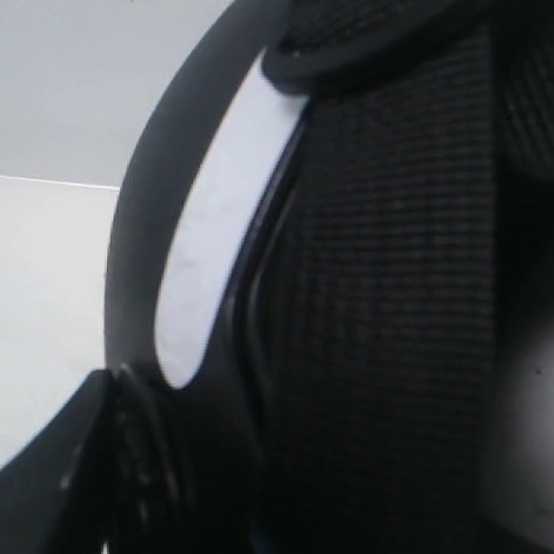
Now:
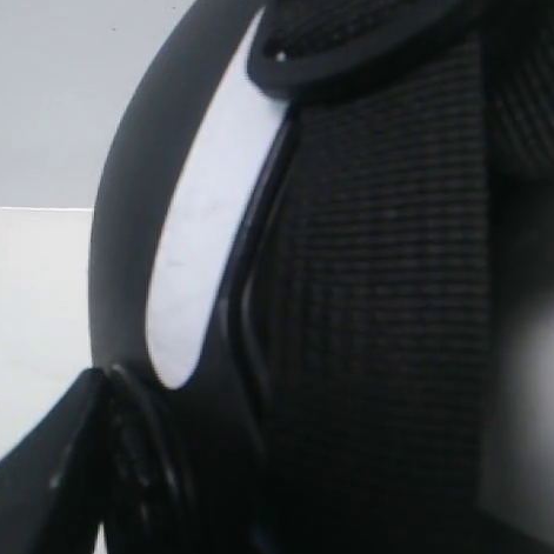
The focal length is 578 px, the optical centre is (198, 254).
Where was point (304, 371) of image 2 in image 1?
moved
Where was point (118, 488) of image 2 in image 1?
on the gripper
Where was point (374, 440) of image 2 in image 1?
on the gripper
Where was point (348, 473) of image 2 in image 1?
on the gripper
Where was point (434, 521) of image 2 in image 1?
on the gripper
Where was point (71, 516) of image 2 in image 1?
on the gripper
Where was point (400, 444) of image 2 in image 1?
on the gripper
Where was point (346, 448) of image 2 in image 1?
on the gripper
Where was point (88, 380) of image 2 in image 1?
on the gripper
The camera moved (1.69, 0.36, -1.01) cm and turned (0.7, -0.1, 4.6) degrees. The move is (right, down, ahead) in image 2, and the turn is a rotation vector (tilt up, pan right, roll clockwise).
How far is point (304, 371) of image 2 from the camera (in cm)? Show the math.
In image 1: it moved, so can't triangulate
Depth ~ 7.5 cm
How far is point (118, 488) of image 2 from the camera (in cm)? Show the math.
In image 1: it moves with the camera, so can't triangulate
Depth ~ 9.5 cm
